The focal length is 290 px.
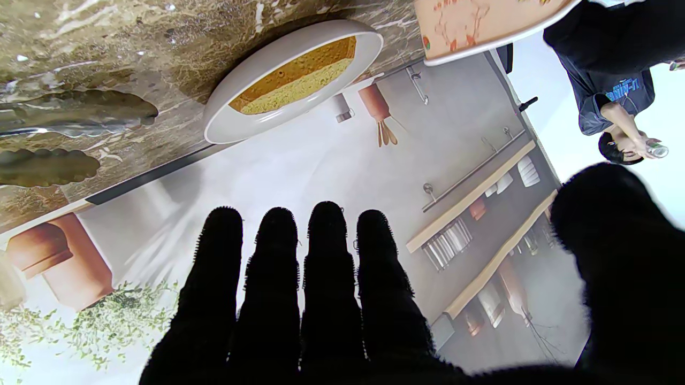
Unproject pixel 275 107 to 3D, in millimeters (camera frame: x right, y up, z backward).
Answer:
(-76, 110, -384)

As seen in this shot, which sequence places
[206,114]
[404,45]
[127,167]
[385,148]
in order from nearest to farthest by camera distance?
[206,114] < [127,167] < [404,45] < [385,148]

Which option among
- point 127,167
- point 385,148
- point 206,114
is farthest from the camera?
point 385,148

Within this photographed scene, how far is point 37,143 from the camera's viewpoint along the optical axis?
0.793ft

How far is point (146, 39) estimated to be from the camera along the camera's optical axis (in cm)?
19.8

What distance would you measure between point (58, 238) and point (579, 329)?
1.554 metres

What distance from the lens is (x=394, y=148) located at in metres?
0.853

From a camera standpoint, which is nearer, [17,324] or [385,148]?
[17,324]

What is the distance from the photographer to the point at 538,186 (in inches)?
43.61

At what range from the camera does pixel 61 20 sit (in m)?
0.149

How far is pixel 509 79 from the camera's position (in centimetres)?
114.5

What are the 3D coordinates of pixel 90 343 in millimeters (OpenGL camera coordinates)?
(-411, -258, -488)

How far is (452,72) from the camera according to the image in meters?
1.013

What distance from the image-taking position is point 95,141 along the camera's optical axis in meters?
0.293

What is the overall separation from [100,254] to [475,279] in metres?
0.938

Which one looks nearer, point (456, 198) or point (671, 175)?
point (456, 198)

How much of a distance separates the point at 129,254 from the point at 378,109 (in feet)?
2.275

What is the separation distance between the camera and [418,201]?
853mm

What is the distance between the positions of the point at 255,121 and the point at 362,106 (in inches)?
17.96

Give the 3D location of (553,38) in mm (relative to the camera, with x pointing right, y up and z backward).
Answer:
(185, 130, -244)

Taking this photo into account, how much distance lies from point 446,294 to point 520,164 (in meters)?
0.599

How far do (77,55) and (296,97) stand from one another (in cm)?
24.5

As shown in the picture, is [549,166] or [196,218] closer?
[196,218]
